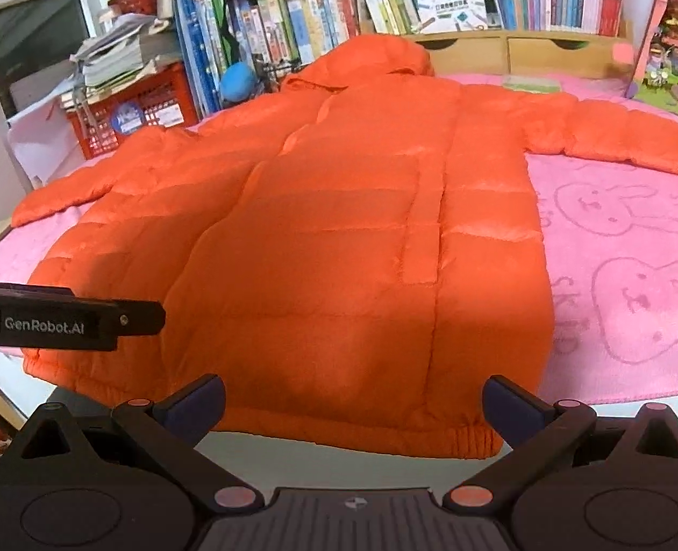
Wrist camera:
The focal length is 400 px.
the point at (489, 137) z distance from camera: 0.314 metres.
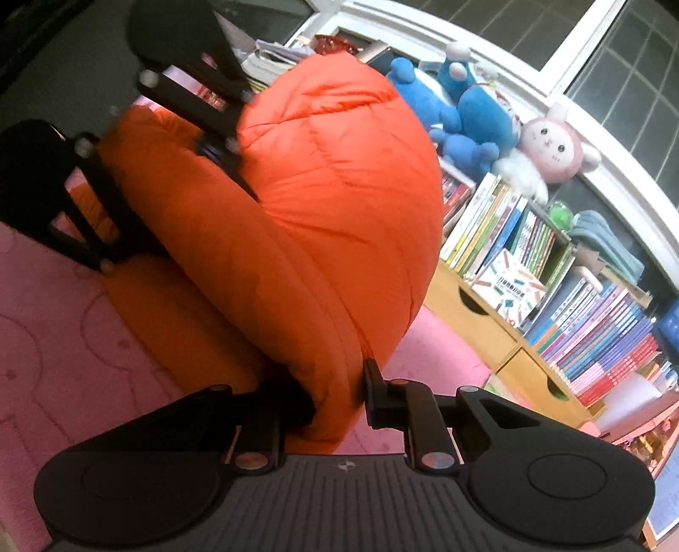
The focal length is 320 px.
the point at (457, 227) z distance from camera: 0.589 metres.
